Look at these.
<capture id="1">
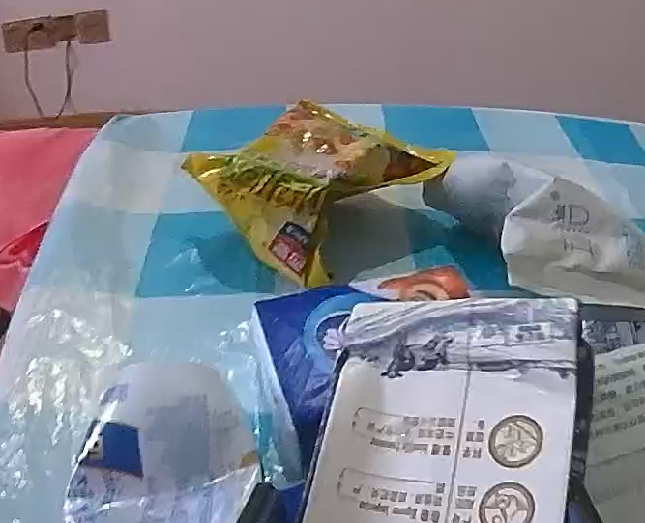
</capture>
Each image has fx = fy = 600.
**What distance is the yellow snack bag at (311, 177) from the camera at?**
8.8 in

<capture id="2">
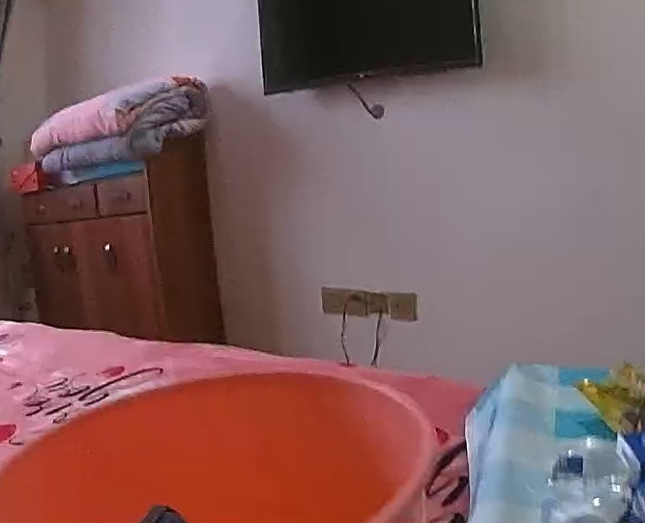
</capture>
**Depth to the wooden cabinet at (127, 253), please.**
82.6 in

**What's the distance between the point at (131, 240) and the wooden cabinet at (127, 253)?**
2.3 in

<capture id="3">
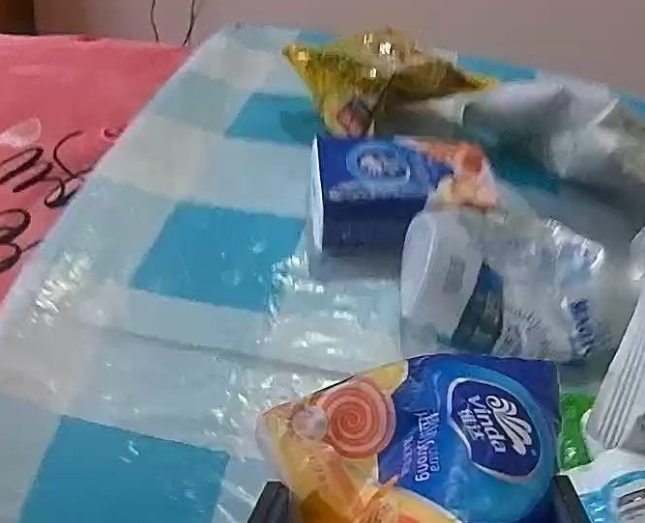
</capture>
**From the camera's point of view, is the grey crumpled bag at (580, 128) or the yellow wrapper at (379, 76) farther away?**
the yellow wrapper

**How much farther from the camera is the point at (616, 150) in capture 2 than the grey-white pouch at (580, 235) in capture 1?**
49.6 in

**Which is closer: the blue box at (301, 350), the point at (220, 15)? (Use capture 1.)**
the blue box at (301, 350)

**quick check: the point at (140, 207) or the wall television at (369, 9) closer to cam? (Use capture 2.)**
the wall television at (369, 9)

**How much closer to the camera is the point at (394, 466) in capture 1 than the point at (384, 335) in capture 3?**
3.3 in

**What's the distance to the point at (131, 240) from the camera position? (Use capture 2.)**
81.7 in

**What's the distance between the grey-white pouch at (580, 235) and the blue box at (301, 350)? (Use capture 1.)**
3.6 in

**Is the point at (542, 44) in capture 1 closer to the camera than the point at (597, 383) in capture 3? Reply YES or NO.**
NO

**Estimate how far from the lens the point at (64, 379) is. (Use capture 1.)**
7.6 in

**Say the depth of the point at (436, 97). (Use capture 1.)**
55.6 in

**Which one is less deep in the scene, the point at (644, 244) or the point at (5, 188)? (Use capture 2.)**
the point at (644, 244)

